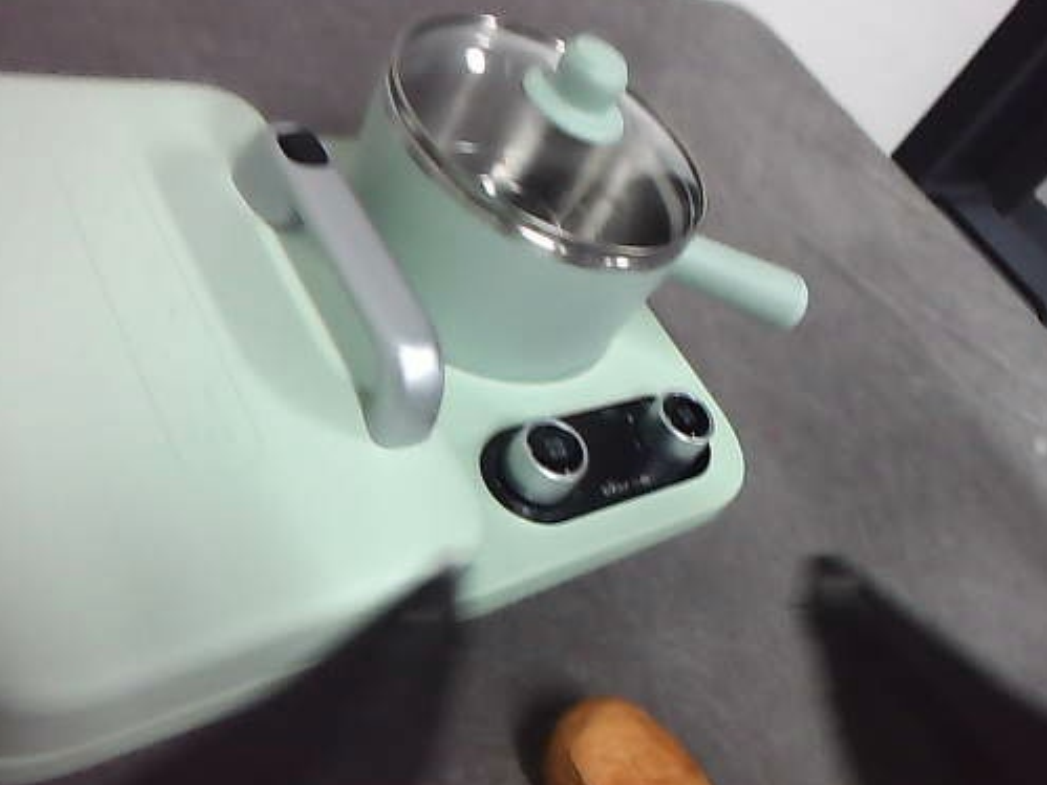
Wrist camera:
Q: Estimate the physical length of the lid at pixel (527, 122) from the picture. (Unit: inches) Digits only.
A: 6.0
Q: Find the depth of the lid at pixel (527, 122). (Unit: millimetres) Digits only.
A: 409
